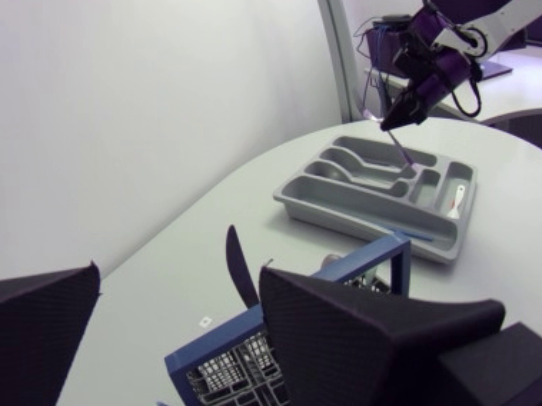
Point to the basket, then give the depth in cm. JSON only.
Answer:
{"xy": [238, 385], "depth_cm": 26.2}

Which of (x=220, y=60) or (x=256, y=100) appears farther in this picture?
(x=256, y=100)

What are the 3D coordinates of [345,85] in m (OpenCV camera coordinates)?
(0.242, -0.352, 0.937)

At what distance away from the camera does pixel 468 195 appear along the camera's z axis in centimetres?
53.1

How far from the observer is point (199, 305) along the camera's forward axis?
0.50m

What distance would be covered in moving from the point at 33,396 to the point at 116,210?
615mm

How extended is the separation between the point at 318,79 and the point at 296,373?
4.233 feet

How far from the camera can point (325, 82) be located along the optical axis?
1286mm

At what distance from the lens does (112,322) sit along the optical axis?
486mm

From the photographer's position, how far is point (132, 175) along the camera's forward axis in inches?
24.71

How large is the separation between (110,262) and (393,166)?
0.66 metres

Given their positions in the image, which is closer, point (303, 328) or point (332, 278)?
point (303, 328)

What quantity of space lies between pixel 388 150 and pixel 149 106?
1.783 ft

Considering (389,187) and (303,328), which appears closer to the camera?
(303,328)

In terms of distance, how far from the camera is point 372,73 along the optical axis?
1400 millimetres

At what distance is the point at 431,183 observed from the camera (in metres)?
0.61

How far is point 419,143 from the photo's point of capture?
78.1 centimetres

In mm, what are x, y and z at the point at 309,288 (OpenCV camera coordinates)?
(10, 20, 76)
